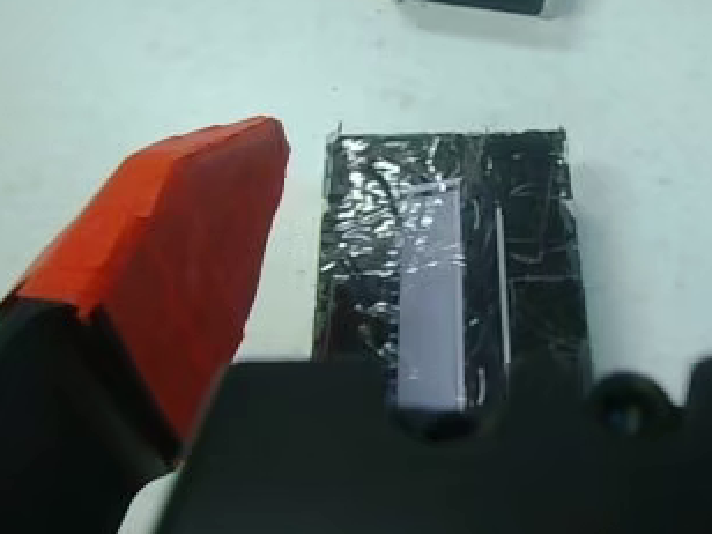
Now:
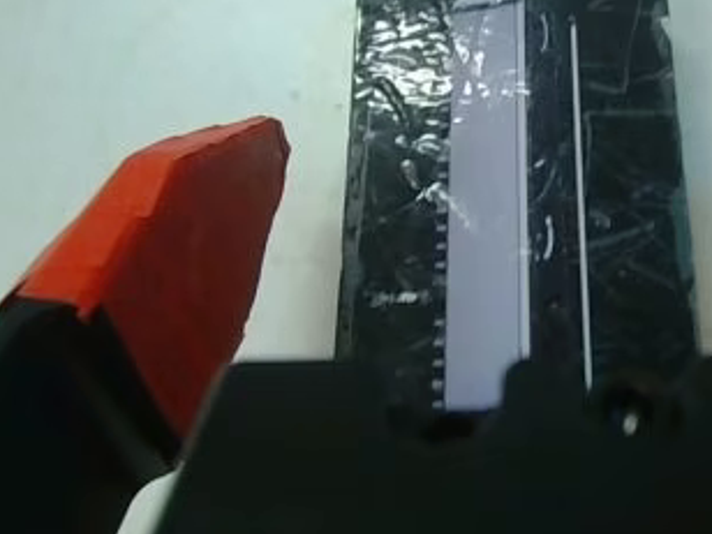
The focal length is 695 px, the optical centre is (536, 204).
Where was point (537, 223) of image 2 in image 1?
[471, 374]
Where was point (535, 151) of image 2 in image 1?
[469, 312]
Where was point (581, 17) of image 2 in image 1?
[505, 202]
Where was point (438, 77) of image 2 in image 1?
[389, 252]
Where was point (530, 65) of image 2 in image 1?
[465, 241]
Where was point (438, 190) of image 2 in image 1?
[389, 348]
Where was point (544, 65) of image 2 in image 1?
[476, 241]
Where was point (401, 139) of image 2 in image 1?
[359, 306]
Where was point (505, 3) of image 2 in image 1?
[444, 190]
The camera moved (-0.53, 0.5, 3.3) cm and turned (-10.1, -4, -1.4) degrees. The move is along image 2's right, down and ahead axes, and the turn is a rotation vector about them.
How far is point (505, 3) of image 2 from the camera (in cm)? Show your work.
Match in image 1: (444, 190)
Lens distortion: small
Without the rotation = (444, 190) rotated by (10.1, 4, 1.4) degrees = (494, 64)
Parallax in y = 64 − 3 = 61 px
Pixels from centre = 64 − 204 = -140 px
Depth = (focal length × move down − pixels from centre × move ahead) ÷ parallax = (695 × 0.5 − (-140) × 3.3) ÷ 61 = (347.5 − (-462)) ÷ 61 = 809.5 ÷ 61 = 13.3 cm
